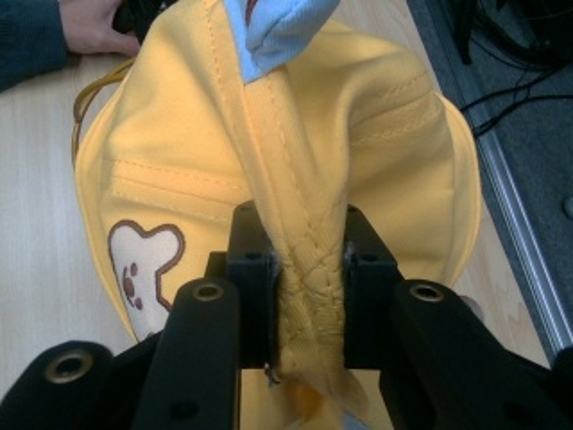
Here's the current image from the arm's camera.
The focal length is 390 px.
distance from camera to the surface at x=401, y=332 (m) ... 0.071
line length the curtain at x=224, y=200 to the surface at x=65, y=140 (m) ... Not in this picture
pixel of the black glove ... Can't see any black glove
camera range to the yellow fabric bear-print hat at x=324, y=153 (m) ... 0.094
